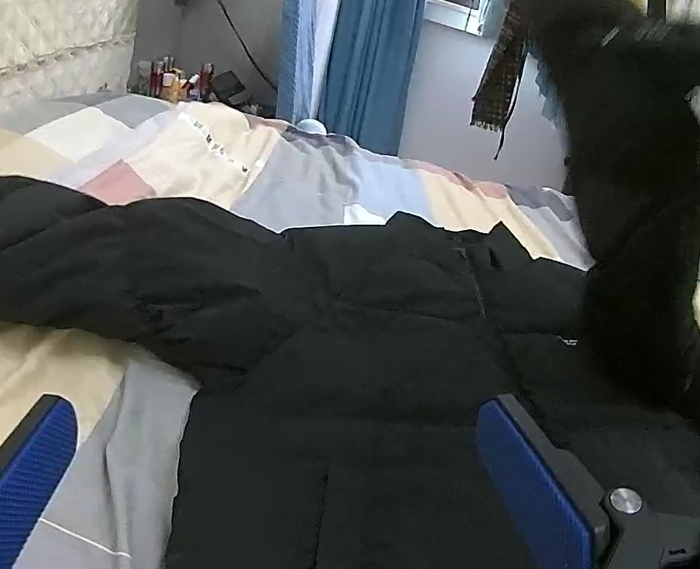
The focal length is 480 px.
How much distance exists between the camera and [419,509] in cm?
27.3

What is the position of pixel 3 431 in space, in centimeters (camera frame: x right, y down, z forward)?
(-24.0, 11.0, 25.9)

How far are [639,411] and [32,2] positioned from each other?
103.1 cm

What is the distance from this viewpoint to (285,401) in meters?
0.34

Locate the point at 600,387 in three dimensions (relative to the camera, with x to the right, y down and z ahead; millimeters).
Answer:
(259, 106, 430)

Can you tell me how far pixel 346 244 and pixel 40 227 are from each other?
0.32 meters

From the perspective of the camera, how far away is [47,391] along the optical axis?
300 mm

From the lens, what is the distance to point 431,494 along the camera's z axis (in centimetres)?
28.6

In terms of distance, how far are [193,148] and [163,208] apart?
33.4 centimetres

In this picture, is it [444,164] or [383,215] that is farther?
[444,164]

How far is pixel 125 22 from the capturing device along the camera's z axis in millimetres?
887

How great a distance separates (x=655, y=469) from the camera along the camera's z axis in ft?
1.12

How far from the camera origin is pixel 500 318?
520 mm

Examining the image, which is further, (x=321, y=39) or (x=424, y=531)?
(x=321, y=39)

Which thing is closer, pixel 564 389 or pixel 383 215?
pixel 564 389

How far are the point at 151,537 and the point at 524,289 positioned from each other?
19.37 inches

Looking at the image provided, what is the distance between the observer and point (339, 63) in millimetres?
2001
